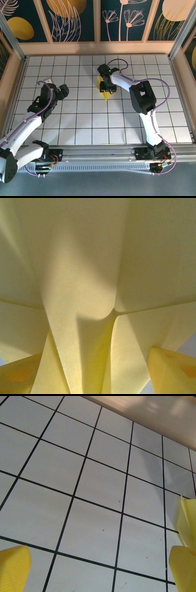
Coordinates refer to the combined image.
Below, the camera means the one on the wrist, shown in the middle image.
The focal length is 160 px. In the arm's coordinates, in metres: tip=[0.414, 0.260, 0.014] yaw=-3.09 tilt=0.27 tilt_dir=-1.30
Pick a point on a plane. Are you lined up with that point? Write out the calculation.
Plane: at (92, 271)
Going straight down, the gripper lands at: (104, 357)
Gap right in the image ~ -0.004 m
Gap up in the image ~ 0.049 m
Image right, in the arm's axes = (cos(yaw), sin(yaw)) = (cos(-3.09), sin(-3.09)) = (-0.999, -0.052)
Image up, in the arm's axes = (-sin(yaw), cos(yaw)) = (0.052, -0.999)
Move = gap right * image right + gap up * image up = -0.004 * (-0.999, -0.052) + 0.049 * (0.052, -0.999) = (0.007, -0.049) m
New position = tip + move = (0.414, 0.260) + (0.007, -0.049) = (0.421, 0.211) m
Length of the move = sqrt(0.007**2 + (-0.049)**2) = 0.049 m
Lined up (within 0.02 m)? 0.049 >= 0.02, so no
